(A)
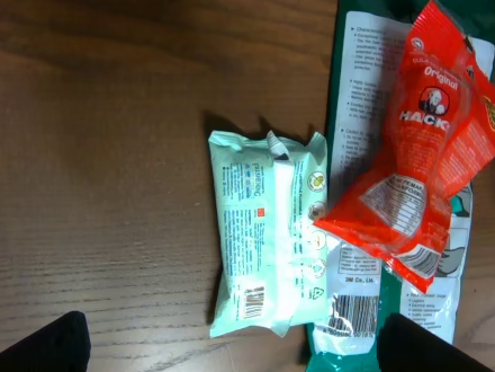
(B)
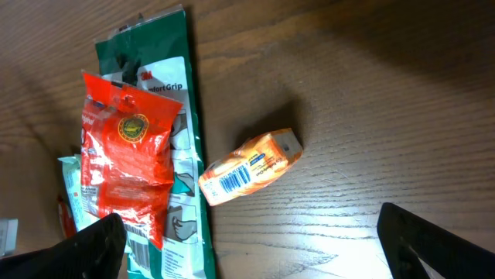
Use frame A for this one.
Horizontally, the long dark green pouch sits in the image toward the right.
